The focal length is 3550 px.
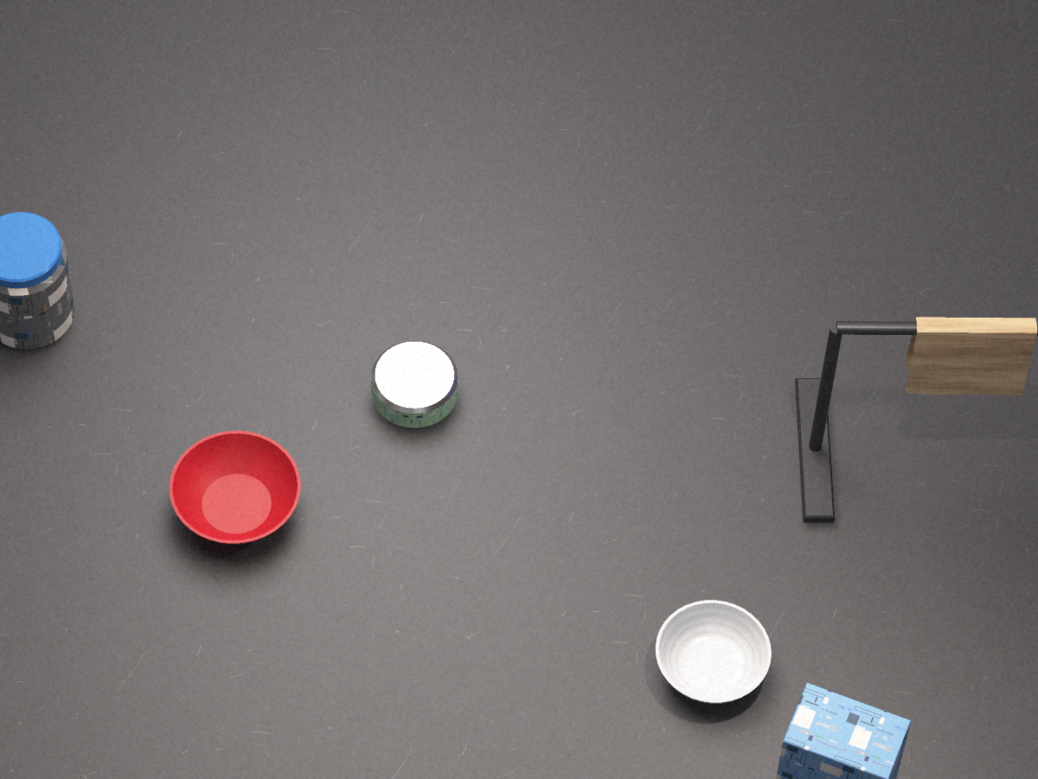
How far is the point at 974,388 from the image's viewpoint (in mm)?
3355

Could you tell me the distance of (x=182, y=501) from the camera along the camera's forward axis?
11.165ft

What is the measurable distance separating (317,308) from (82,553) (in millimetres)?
358

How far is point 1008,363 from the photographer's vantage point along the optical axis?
332.1cm

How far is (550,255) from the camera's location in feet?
11.785

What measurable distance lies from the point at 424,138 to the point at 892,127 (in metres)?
0.486

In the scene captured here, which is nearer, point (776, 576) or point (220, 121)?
point (776, 576)

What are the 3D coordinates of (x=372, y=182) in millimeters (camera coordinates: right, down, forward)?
(-150, -212, 3636)

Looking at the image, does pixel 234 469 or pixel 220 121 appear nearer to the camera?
pixel 234 469

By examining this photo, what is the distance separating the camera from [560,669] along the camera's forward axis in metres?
3.338

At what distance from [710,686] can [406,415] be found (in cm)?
40.5

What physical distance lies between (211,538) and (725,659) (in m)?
0.499

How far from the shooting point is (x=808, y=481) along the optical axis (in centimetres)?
344.2

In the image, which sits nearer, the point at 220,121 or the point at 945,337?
the point at 945,337

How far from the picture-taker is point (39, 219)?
345.5cm

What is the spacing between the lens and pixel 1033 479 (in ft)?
11.361

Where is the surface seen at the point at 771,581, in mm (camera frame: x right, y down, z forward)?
(241, 183, 3395)
